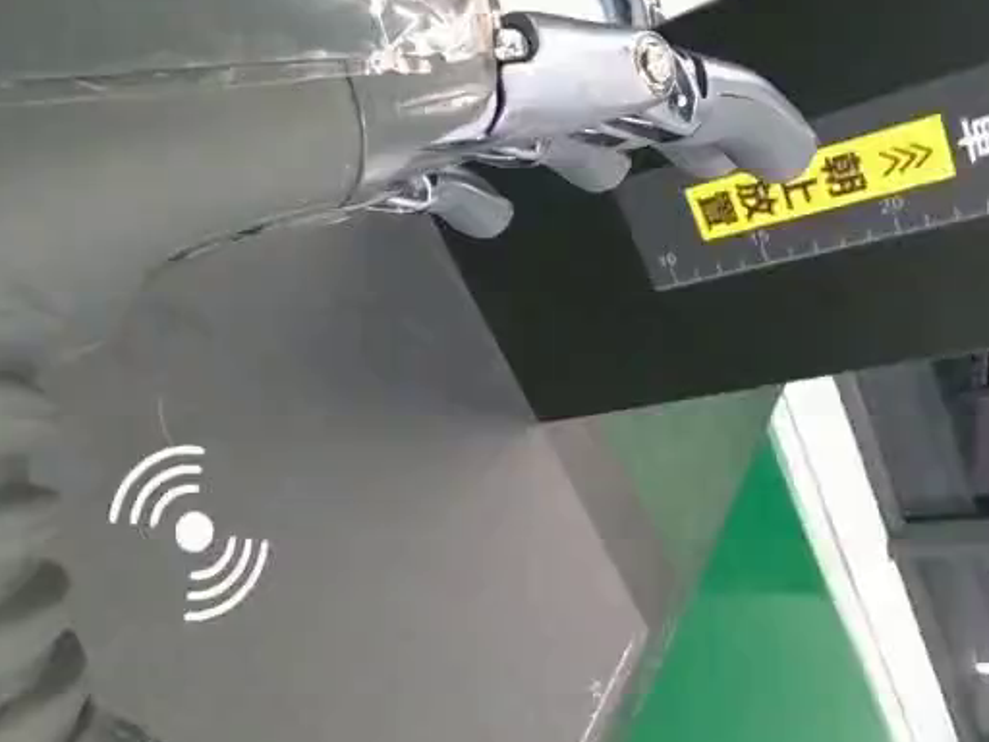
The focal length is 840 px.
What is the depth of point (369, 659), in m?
0.290
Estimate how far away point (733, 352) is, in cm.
32.4
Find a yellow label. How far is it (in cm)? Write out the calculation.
Position in the image: (895, 159)
Edges: (695, 219), (949, 144)
Span in the image = sqrt((949 - 695)**2 + (219 - 144)**2) = 265 px
Actual span ~ 8.6 cm
Depth = focal length * actual span / span in the image = 840 * 8.6 / 265 = 27.3 cm
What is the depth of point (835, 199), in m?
0.274
